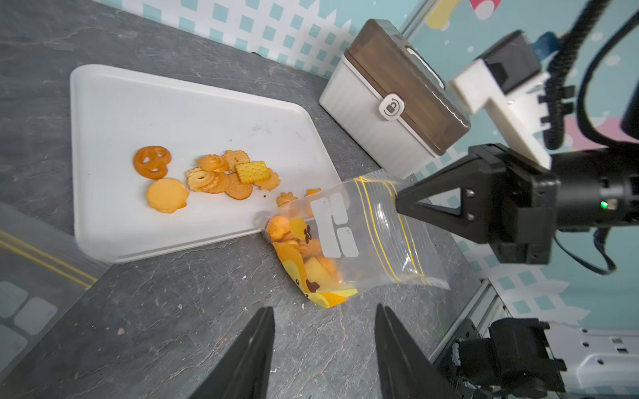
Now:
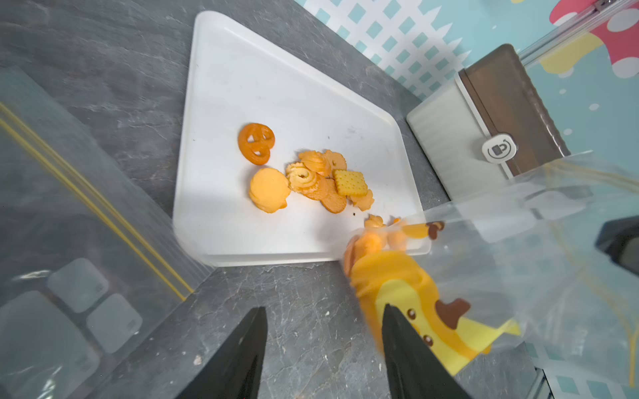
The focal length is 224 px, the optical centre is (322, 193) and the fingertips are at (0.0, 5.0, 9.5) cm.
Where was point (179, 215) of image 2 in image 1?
[82, 234]
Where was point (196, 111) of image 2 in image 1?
[85, 151]
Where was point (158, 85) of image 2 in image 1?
[46, 139]
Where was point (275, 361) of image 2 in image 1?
[195, 319]
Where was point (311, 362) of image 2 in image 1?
[231, 314]
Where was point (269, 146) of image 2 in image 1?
[165, 162]
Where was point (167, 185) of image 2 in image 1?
[70, 214]
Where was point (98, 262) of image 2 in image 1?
[16, 281]
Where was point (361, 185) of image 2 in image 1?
[263, 171]
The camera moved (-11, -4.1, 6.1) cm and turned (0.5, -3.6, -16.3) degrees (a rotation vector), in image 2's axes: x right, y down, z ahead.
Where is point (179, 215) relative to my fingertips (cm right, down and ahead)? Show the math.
In image 1: (82, 234)
Lens distortion: small
Without the rotation = (82, 234) rotated by (-0.5, 3.6, 16.3) degrees = (108, 170)
Shift in x = 108 - 179 = -71 px
Pixels from centre = 108 - 322 = -214 px
Depth = (focal length × move right - pixels from centre × move ahead) / shift = (224 × (-11) - (-214) × 6.1) / (-71) = (-2464 - (-1305.4)) / (-71) = -1158.6 / (-71) = 16.3 cm
Right of the camera = (x - centre x) × depth / focal length = (179 - 322) × 16.3 / 224 = -10.4 cm
Down from the camera = (y - centre y) × depth / focal length = (215 - 193) × 16.3 / 224 = 1.6 cm
From the fingertips = (right, down, depth) - fingertips = (-10.4, 1.6, 16.3) - (0.0, 5.0, 9.5) = (-10.4, -3.4, 6.8) cm
Would the fingertips close on that exact spot? no
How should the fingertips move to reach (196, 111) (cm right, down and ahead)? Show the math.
In image 1: (85, 151)
Lens distortion: small
Without the rotation = (85, 151) rotated by (-0.5, 3.6, 16.3) degrees = (133, 96)
Shift in x = 133 - 196 = -63 px
Pixels from centre = 133 - 322 = -189 px
Depth = (focal length × move right - pixels from centre × move ahead) / shift = (224 × (-11) - (-189) × 6.1) / (-63) = (-2464 - (-1152.9)) / (-63) = -1311.1 / (-63) = 20.8 cm
Right of the camera ≈ -11.7 cm
Down from the camera ≈ -7.1 cm
From the fingertips = (right, down, depth) - fingertips = (-11.7, -7.1, 20.8) - (0.0, 5.0, 9.5) = (-11.7, -12.1, 11.3) cm
Would the fingertips close on that exact spot? no
